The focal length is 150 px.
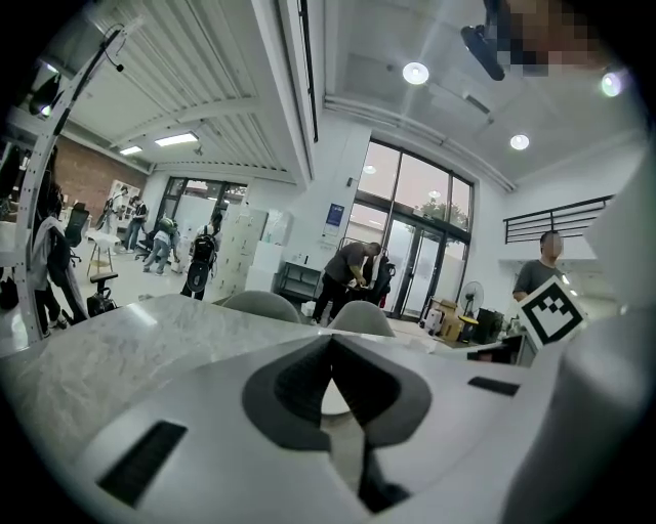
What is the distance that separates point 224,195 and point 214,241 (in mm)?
2190

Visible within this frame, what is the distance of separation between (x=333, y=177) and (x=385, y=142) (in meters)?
2.040

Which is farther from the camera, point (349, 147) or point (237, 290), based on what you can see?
point (349, 147)

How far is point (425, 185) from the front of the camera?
355.3 centimetres

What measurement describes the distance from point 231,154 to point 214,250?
2.216 meters

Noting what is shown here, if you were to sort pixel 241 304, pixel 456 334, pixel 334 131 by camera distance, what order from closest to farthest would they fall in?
1. pixel 241 304
2. pixel 456 334
3. pixel 334 131

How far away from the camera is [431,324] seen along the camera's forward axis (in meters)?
2.807

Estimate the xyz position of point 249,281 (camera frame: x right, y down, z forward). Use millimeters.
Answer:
(-1432, 406, 2609)

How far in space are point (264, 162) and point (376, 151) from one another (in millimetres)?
2821

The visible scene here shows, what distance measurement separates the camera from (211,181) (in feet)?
10.932

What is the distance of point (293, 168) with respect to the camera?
7.985 feet

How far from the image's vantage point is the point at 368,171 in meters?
3.489

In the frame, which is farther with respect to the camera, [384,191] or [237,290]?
[384,191]

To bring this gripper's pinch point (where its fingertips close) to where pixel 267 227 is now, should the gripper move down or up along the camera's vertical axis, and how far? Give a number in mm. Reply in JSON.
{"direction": "up", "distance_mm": 669}

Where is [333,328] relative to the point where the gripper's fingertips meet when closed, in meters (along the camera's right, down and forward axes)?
(0.019, 0.312, 0.672)

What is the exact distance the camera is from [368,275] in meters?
2.964

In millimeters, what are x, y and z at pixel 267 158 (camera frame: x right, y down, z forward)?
(-1235, -2046, 2653)

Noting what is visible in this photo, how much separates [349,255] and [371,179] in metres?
2.438

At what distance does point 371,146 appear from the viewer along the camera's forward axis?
3.506 meters

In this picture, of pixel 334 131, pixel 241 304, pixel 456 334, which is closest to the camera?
pixel 241 304

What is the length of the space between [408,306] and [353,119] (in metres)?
5.084

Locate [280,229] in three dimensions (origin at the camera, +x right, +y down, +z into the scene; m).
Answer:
(-0.914, -0.569, 2.824)

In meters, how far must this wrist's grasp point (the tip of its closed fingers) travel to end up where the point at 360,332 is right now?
0.866

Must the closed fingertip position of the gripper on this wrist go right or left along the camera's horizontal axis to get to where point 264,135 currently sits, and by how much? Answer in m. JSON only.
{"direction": "left", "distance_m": 1.023}

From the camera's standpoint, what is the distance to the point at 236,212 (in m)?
2.704

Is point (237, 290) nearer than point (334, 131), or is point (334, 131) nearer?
point (237, 290)

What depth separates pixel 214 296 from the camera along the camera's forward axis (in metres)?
2.601
